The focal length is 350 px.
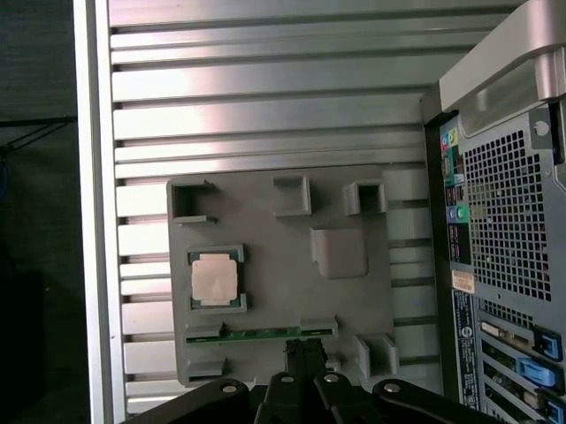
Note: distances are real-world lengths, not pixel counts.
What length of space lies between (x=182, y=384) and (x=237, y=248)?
0.145 meters

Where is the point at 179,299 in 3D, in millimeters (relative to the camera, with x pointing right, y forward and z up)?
(-100, 348, -83)

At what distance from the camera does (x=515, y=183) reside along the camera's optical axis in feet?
0.800

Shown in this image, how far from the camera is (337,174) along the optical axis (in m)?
0.353

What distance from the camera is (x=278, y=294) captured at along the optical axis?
0.348m

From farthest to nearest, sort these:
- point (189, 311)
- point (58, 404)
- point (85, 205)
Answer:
point (58, 404)
point (85, 205)
point (189, 311)

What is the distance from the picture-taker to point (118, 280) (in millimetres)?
357

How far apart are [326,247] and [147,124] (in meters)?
0.250

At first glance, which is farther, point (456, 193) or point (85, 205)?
point (85, 205)

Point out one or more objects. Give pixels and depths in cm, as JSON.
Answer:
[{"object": "ribbed metal table", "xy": [266, 79], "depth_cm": 36.1}, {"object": "thin green memory stick", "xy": [261, 332], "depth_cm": 34.0}]

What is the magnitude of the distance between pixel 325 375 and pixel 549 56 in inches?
8.46

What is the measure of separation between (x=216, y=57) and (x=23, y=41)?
129.3 cm

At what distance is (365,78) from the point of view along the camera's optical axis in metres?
0.361

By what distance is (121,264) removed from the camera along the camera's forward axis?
1.179 feet

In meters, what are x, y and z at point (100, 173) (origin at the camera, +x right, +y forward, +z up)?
(-0.187, 0.361, 0.044)

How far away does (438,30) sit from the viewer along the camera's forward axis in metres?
0.364

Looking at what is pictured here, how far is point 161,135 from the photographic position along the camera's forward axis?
36.0 centimetres

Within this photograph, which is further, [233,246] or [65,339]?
[65,339]
